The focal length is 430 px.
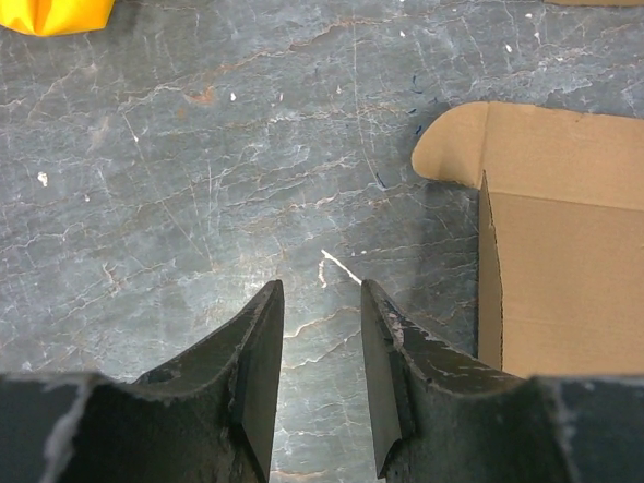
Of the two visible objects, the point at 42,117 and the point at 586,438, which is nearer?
the point at 586,438

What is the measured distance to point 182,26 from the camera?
29.0cm

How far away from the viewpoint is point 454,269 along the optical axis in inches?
11.17

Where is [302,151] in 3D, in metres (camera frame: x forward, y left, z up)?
(0.287, 0.013, 0.061)

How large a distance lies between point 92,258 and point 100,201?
4.0cm

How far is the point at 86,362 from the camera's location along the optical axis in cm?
29.2

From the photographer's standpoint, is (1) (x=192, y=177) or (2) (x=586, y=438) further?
(1) (x=192, y=177)

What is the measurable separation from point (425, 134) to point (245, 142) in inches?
4.69

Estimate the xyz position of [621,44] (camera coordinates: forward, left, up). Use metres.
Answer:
(0.282, -0.202, 0.133)

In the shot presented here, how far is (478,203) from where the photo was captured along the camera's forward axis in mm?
284

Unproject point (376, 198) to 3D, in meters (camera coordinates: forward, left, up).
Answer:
(0.286, -0.036, 0.029)

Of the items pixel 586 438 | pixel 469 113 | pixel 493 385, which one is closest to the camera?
pixel 586 438

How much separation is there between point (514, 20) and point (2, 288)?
0.397 m

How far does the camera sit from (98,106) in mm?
292

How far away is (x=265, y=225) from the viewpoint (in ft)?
0.944

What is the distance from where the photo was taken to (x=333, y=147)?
0.287 m

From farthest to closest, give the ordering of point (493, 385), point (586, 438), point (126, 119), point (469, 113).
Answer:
point (126, 119)
point (469, 113)
point (493, 385)
point (586, 438)

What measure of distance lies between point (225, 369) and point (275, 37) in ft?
0.875

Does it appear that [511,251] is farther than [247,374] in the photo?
Yes

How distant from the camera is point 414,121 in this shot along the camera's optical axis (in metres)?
0.285

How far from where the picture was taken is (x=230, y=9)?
289 millimetres

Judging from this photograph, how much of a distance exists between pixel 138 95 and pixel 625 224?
1.116 ft

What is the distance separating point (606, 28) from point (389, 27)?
147 mm
